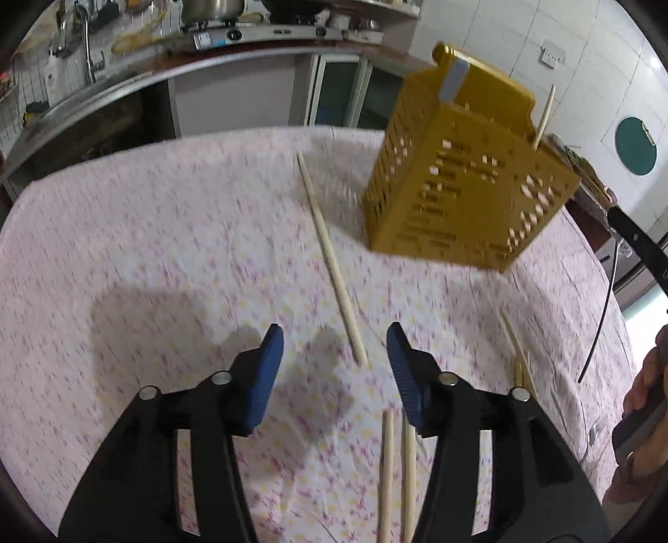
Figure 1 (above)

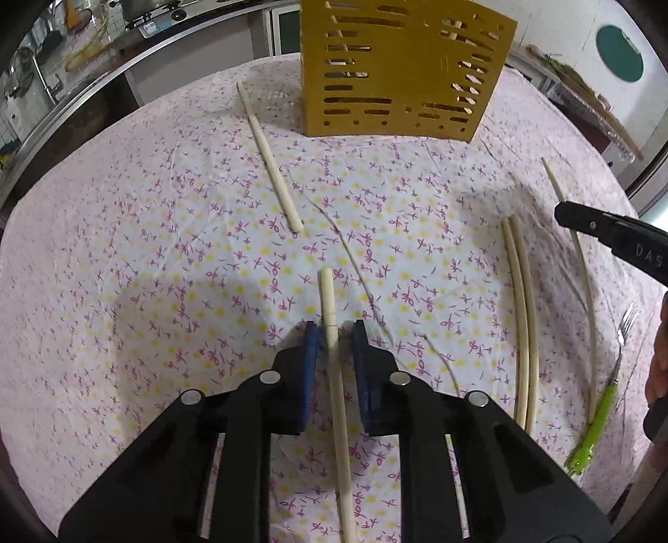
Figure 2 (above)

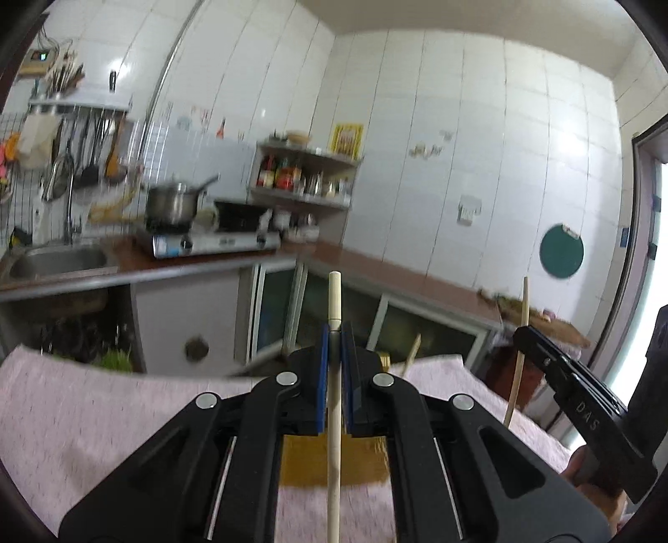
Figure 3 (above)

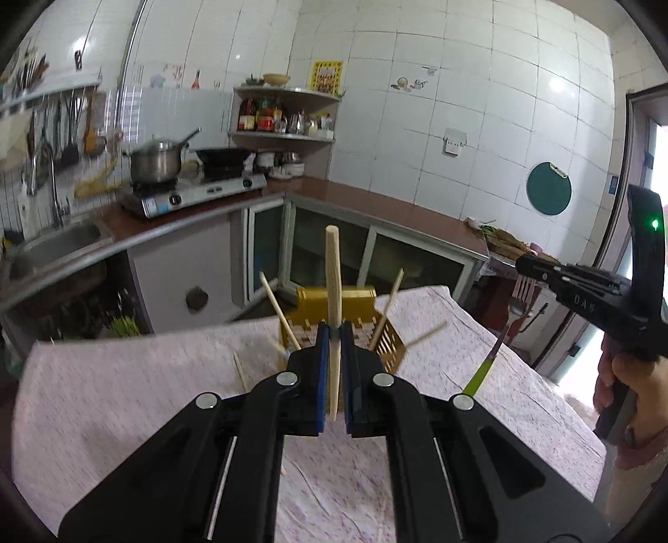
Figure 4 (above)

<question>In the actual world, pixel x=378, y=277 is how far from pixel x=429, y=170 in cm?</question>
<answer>Somewhere around 80.0 centimetres.</answer>
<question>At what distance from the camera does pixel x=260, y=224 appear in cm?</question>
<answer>About 130.1 centimetres from the camera.</answer>
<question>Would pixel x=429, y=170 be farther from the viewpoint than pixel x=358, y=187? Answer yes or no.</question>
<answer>No.</answer>
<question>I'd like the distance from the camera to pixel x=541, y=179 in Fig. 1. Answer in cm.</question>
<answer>Somewhere near 13.3 centimetres.</answer>
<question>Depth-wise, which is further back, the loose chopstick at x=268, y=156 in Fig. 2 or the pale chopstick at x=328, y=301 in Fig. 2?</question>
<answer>The loose chopstick sits farther back.</answer>
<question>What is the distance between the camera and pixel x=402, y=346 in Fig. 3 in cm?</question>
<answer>The camera is 120.2 centimetres from pixel x=402, y=346 in Fig. 3.</answer>
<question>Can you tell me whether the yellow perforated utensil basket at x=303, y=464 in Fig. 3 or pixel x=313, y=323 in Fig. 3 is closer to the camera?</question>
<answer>Closer: the yellow perforated utensil basket at x=303, y=464 in Fig. 3</answer>
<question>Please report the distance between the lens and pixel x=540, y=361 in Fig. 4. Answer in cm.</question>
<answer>I'd estimate 128.1 centimetres.</answer>
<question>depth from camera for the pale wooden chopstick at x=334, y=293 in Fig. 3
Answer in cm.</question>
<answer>Roughly 13.1 centimetres from the viewpoint.</answer>
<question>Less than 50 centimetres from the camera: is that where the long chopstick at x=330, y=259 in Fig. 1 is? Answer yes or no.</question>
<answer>Yes.</answer>
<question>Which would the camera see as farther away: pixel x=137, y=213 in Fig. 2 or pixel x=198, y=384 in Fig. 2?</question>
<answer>My answer is pixel x=137, y=213 in Fig. 2.</answer>
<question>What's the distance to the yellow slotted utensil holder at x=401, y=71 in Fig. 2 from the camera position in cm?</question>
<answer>Estimated at 13.5 centimetres.</answer>
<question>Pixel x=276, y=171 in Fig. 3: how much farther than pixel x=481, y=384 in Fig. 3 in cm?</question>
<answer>Estimated 117.8 centimetres.</answer>
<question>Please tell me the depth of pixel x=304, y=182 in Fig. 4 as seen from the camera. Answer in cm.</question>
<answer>That's 168.6 centimetres.</answer>
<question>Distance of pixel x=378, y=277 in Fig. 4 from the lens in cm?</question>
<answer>134.1 centimetres from the camera.</answer>
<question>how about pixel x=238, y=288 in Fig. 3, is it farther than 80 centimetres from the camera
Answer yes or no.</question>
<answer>Yes.</answer>
